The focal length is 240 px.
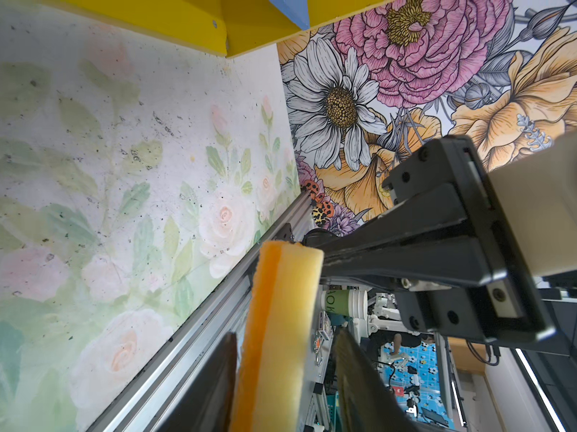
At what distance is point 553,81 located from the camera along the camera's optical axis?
50.4cm

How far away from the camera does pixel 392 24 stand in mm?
560

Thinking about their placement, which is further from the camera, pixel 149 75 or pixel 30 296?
pixel 149 75

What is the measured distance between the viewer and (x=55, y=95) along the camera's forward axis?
18.7 cm

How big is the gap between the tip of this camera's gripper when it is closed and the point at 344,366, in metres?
0.023

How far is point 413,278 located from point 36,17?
302 mm

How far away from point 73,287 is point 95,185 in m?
0.080

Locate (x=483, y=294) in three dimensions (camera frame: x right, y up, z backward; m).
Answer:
(0.100, -0.037, -0.125)

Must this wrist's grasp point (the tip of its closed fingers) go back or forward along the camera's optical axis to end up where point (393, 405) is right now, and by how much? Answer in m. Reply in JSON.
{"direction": "back", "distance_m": 0.032}

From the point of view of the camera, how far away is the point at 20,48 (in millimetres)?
168

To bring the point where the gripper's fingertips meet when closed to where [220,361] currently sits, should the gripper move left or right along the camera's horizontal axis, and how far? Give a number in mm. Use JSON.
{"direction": "left", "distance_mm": 20}

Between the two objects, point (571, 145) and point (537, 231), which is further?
point (537, 231)

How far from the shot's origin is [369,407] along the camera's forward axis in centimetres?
6.7

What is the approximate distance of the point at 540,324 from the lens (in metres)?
0.109

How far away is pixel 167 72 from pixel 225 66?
135mm

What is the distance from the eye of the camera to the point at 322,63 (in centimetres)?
63.8

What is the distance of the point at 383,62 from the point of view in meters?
0.593

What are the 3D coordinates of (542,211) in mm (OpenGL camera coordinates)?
(104, 2, -100)

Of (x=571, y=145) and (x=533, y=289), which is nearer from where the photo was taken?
(x=571, y=145)

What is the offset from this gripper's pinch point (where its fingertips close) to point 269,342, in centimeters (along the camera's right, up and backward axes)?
(-0.5, 1.2, 2.0)

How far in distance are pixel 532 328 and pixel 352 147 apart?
0.631 m

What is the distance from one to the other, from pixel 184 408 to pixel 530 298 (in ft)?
0.474

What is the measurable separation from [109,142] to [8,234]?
99 millimetres

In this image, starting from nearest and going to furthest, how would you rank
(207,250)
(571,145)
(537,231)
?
1. (571,145)
2. (537,231)
3. (207,250)

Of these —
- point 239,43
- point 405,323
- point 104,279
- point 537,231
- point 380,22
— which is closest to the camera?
point 537,231

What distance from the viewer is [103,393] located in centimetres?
21.5

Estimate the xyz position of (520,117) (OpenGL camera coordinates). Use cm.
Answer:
(52.6, 20.9, -54.4)
